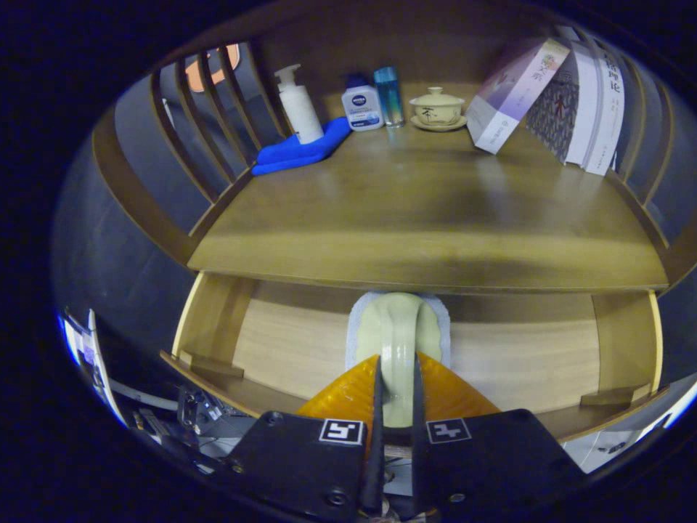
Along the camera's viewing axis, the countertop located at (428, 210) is 18 cm out.
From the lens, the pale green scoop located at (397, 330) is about 13 cm away.
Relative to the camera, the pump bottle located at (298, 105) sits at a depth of 28 cm.
